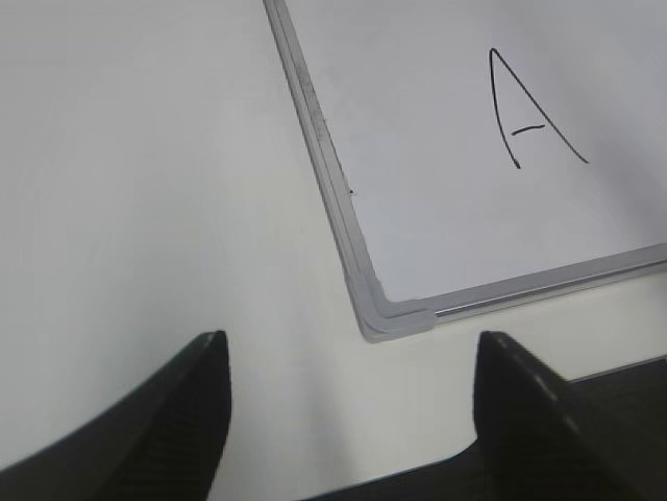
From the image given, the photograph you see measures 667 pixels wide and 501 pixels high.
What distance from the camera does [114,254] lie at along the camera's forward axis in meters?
0.373

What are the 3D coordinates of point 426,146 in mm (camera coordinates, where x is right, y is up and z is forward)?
(77, 71, 423)

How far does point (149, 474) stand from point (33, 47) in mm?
525

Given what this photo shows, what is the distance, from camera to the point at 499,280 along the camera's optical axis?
36.1 centimetres

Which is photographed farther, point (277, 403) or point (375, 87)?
point (375, 87)

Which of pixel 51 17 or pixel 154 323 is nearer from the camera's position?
pixel 154 323

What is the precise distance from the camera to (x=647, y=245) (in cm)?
37.6

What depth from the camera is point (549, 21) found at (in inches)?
19.86

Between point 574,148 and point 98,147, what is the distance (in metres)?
0.390

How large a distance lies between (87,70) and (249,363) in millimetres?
318

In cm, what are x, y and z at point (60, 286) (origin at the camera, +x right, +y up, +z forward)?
(-19.0, -3.7, 36.0)

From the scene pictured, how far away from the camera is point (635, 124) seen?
436mm

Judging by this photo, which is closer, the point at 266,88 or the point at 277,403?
the point at 277,403

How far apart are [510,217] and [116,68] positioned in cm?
36.8

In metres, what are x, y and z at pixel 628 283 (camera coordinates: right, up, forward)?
(0.209, -0.035, 0.366)

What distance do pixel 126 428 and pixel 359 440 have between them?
0.834ft

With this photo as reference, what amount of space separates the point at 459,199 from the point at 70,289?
0.289 meters

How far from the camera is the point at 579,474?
71 millimetres

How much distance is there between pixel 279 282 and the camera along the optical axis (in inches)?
14.29

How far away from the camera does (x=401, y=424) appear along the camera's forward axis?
31.5cm

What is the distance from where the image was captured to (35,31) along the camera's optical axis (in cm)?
49.6
